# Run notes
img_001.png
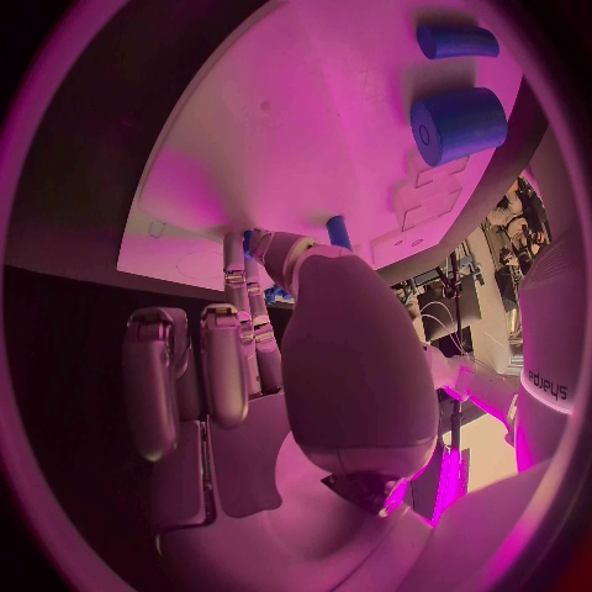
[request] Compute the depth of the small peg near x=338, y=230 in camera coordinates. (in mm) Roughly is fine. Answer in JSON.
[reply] {"estimate_mm": 129}
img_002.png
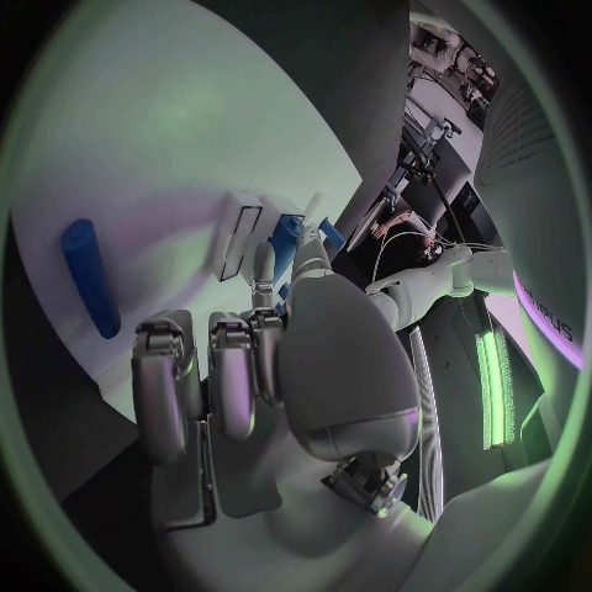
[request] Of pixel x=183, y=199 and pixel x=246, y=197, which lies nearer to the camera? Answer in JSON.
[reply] {"estimate": "pixel x=183, y=199"}
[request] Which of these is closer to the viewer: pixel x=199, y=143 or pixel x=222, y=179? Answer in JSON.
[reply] {"estimate": "pixel x=199, y=143"}
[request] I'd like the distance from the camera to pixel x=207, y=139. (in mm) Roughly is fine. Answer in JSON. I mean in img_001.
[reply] {"estimate_mm": 63}
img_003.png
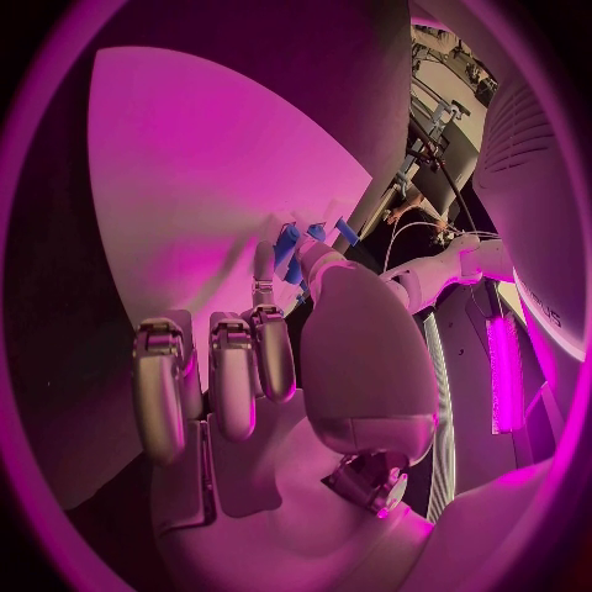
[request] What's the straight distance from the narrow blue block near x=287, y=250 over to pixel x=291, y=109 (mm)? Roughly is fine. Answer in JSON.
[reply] {"estimate_mm": 82}
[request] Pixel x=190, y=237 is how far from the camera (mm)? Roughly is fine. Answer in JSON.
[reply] {"estimate_mm": 78}
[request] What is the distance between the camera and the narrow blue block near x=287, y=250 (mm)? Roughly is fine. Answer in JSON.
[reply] {"estimate_mm": 131}
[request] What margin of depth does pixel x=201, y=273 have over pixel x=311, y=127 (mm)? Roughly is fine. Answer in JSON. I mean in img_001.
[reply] {"estimate_mm": 122}
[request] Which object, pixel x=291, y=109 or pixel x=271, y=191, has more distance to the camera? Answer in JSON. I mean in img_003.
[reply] {"estimate": "pixel x=271, y=191"}
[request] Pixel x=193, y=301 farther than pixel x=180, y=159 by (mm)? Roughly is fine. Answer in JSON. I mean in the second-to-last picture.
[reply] {"estimate_mm": 73}
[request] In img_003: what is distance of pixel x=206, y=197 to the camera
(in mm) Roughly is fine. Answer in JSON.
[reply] {"estimate_mm": 71}
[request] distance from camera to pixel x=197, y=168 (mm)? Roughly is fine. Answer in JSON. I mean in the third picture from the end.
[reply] {"estimate_mm": 75}
